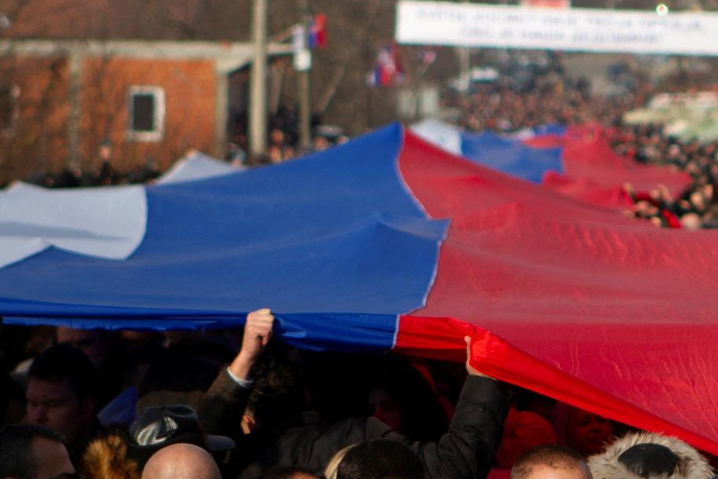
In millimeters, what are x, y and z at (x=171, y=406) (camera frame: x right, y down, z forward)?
(-681, 610, 6200)

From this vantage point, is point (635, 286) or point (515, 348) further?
point (635, 286)

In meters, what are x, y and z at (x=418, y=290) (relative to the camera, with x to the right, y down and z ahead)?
(0.29, 0.25, 8.18)

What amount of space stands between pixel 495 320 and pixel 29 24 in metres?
40.1

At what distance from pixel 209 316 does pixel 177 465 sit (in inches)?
105

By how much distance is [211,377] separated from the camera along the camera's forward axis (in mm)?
7937

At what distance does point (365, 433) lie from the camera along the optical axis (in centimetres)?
677

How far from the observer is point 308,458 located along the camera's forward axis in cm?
678

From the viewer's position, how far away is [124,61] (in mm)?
45496

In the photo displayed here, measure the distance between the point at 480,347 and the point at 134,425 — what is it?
177 cm

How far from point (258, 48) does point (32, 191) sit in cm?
2441

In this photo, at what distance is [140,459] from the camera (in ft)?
19.3

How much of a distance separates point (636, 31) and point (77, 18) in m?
18.3

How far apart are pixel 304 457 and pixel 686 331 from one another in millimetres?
2099

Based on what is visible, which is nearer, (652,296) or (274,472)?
(274,472)

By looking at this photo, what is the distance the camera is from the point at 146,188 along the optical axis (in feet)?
39.4

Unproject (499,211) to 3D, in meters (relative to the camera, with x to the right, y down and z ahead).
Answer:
(0.89, -0.17, 10.48)

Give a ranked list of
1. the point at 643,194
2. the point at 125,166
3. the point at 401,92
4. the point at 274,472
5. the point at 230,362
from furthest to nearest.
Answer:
the point at 401,92, the point at 125,166, the point at 643,194, the point at 230,362, the point at 274,472

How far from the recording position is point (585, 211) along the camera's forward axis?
465 inches

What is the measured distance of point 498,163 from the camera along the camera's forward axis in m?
23.2

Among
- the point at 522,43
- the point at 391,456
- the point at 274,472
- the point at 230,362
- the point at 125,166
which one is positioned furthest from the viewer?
the point at 522,43

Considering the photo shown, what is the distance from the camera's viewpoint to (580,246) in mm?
10096

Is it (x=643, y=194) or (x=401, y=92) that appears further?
(x=401, y=92)
